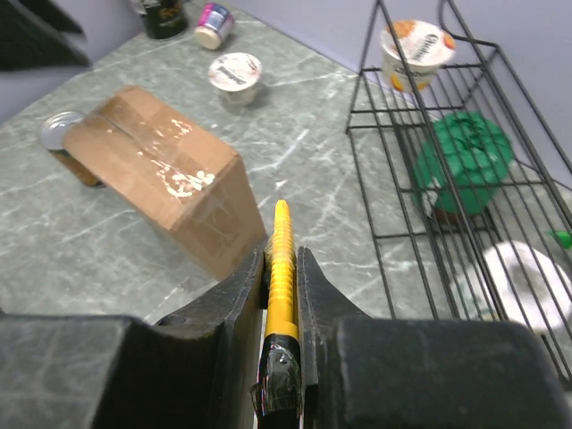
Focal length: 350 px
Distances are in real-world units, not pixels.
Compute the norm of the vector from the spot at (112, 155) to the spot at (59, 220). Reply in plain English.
That's roughly 30.6 centimetres.
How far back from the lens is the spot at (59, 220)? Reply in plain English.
Maybe 56.6 centimetres.
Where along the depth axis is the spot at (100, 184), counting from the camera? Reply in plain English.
Its depth is about 59.0 centimetres.
